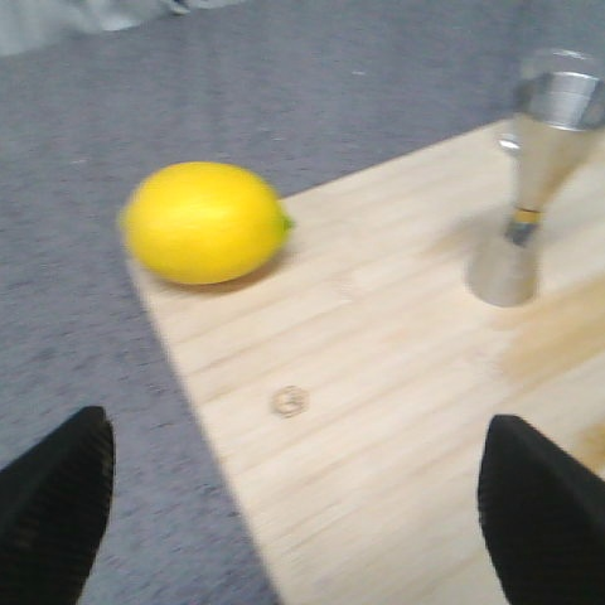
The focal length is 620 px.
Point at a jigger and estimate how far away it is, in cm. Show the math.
Location: (566, 110)
Endpoints: (475, 294), (582, 74)
Apparent size = sqrt((582 - 475)**2 + (294 - 74)**2) = 245 px
Real size ~ 12.1 cm
Distance = focal length * real size / apparent size = 620 * 12.1 / 245 = 30.6 cm
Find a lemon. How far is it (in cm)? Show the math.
Location: (202, 221)
Endpoints: (134, 256), (270, 188)
Apparent size = sqrt((270 - 134)**2 + (256 - 188)**2) = 152 px
Real size ~ 8.0 cm
Distance = focal length * real size / apparent size = 620 * 8.0 / 152 = 32.6 cm
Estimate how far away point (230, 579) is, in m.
0.265
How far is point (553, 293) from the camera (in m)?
0.345
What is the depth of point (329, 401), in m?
0.300
